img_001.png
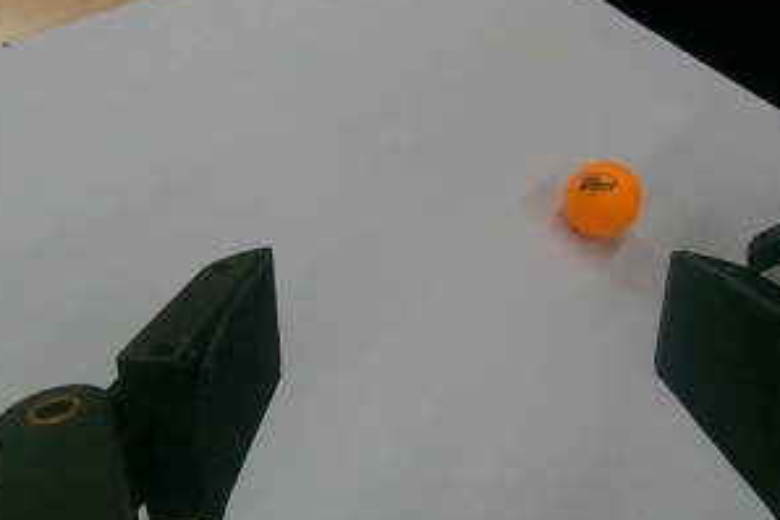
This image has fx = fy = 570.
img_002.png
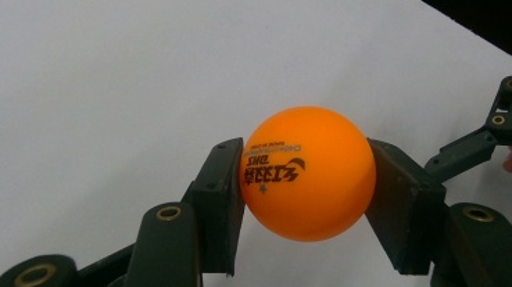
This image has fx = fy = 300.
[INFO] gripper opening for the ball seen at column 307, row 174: 3.9 cm
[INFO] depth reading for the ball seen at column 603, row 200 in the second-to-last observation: 28.7 cm
